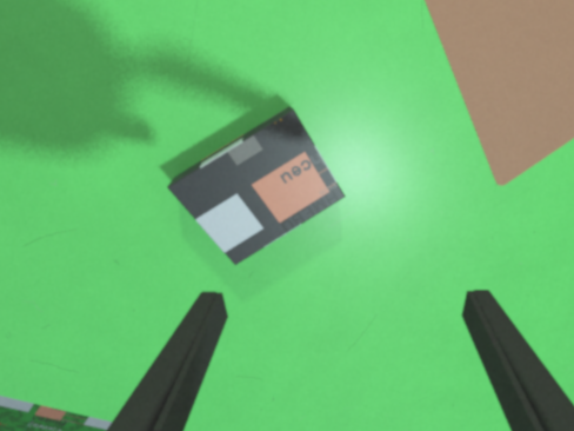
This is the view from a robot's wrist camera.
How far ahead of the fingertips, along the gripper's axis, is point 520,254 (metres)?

approximately 0.177 m

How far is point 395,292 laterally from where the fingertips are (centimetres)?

right 5.3 cm

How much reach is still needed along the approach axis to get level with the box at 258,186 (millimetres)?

approximately 104 mm

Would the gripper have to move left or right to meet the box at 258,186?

left

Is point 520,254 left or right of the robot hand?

right

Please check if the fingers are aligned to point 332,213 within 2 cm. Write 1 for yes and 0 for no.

0

